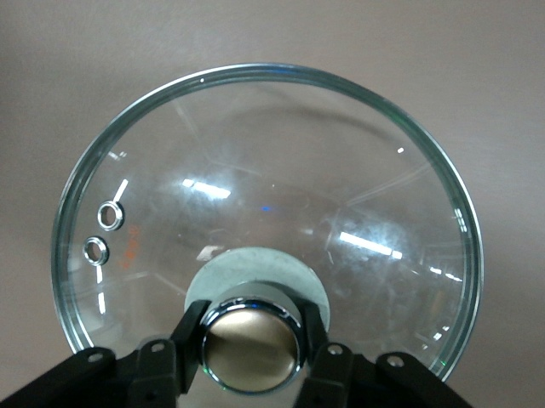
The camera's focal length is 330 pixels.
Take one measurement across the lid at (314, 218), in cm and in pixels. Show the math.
Real size ≈ 22.9 cm
Opposite edges: (60, 201), (477, 229)
Apparent size = √((477 - 60)² + (229 - 201)²) = 418 px
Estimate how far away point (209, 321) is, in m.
0.13
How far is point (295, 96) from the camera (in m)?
0.22
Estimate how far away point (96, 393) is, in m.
0.10
